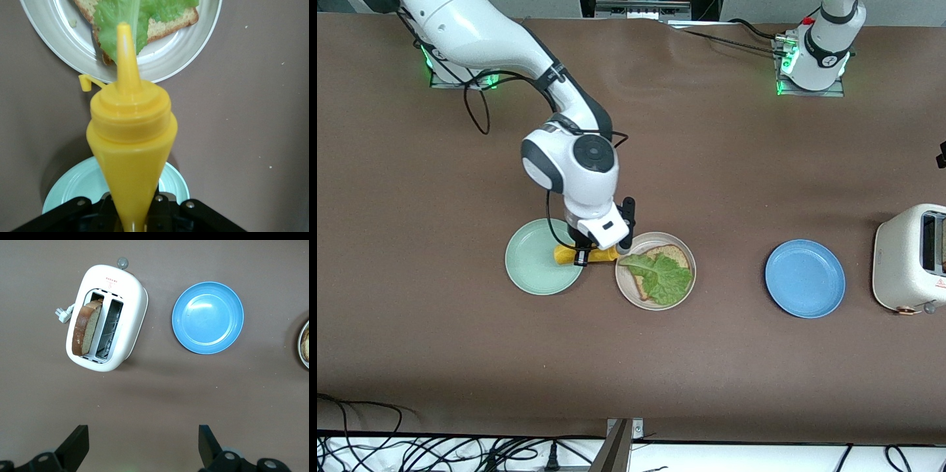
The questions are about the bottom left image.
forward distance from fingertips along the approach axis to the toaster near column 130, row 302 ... 9.1 in
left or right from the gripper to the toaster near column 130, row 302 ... left
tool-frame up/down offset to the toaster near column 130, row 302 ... up 6.1 in
